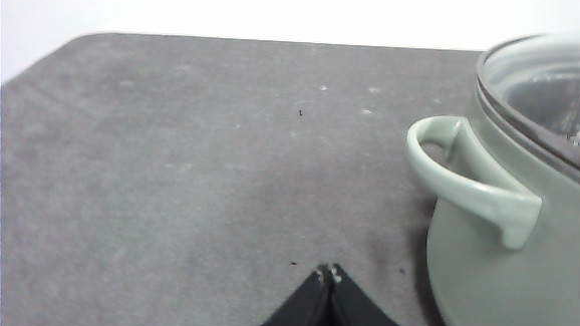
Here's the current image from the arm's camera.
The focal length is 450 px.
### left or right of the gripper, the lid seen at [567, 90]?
right

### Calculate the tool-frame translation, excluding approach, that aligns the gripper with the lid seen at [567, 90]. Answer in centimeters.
15.2 cm to the right, then 2.7 cm up

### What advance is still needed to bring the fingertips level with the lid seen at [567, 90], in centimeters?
approximately 17.9 cm

